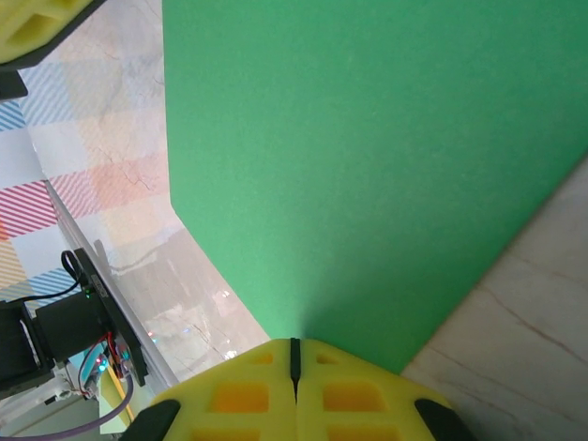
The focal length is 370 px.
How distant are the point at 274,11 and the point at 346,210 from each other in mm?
37

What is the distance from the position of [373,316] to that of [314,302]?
1.8 cm

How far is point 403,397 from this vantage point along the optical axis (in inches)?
2.49

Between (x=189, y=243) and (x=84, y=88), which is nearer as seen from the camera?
(x=189, y=243)

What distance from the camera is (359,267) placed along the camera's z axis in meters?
0.069

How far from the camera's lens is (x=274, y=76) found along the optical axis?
0.069 metres

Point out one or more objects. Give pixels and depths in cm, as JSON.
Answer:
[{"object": "green sheet", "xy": [370, 154], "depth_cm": 5.8}]

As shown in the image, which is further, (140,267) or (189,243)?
(140,267)

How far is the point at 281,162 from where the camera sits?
0.077 meters

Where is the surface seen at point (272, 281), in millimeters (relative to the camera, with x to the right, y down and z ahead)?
(-6, 16, 98)

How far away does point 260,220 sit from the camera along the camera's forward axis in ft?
0.300

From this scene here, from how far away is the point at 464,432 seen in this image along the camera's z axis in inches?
2.12

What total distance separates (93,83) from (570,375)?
19.6cm

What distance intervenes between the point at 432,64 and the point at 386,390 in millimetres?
54

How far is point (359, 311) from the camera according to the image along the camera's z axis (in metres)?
0.074

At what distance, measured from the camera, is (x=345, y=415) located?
59mm

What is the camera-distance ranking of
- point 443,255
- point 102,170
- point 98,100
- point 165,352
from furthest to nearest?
point 165,352, point 102,170, point 98,100, point 443,255

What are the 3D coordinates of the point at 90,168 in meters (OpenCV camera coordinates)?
(-0.135, -0.035, 0.242)
